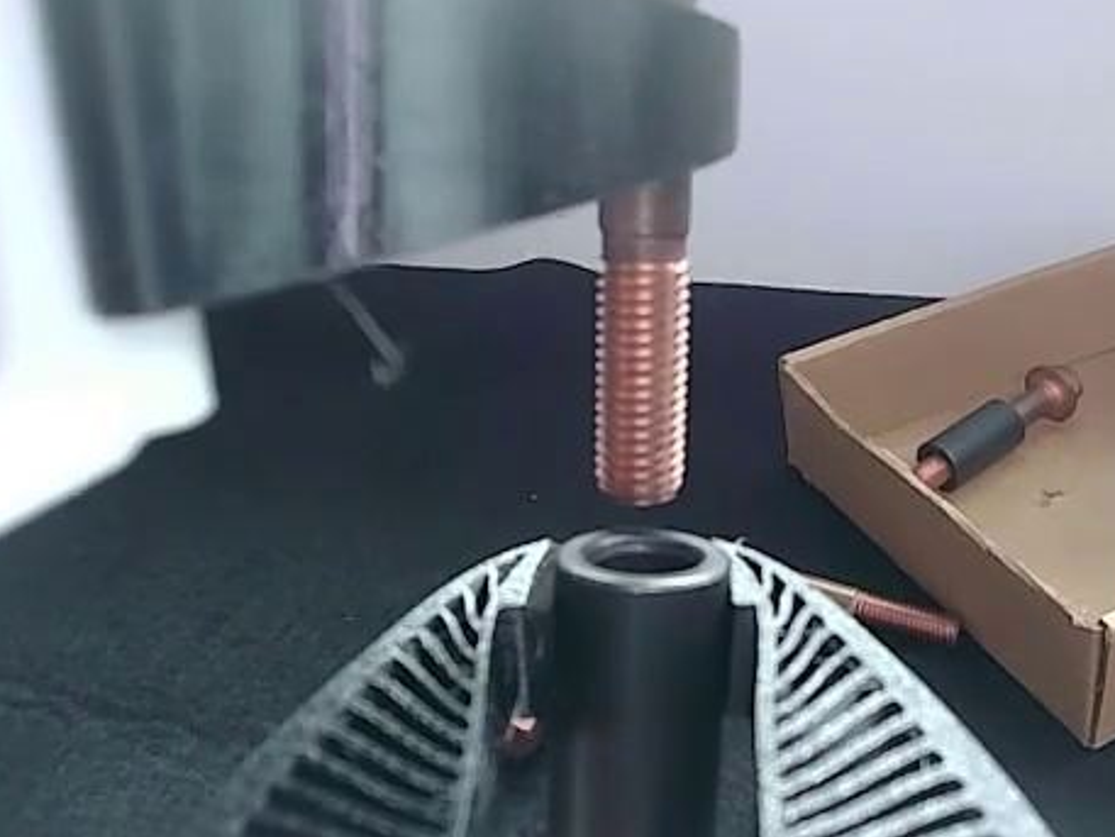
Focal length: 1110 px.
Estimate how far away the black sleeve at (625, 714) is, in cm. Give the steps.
True size ≈ 1.9 cm
Opposite edges: (550, 709), (721, 721)
Size in the image = √((721 − 550)² + (721 − 709)²) = 171 px
Depth = focal length × true size / size in the image = 1110 × 1.9 / 171 = 12.3 cm
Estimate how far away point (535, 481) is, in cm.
39.4
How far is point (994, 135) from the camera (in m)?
0.435
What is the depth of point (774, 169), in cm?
47.8
